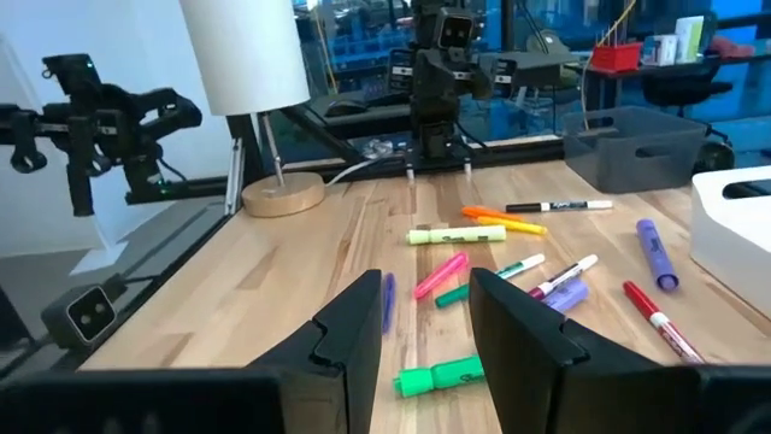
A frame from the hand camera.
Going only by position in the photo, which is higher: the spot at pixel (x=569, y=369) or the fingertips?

the fingertips

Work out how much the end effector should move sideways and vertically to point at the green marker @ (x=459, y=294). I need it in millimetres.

right 54mm; down 147mm

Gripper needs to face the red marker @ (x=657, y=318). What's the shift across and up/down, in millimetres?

right 203mm; down 131mm

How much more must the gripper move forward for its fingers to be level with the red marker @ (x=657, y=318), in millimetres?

169mm

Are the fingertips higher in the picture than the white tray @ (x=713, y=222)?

no

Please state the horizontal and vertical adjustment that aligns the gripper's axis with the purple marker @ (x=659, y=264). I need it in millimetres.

right 243mm; down 116mm

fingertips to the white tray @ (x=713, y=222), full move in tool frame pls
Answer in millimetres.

right 266mm; down 66mm; forward 216mm

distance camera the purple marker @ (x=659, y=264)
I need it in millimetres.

369mm

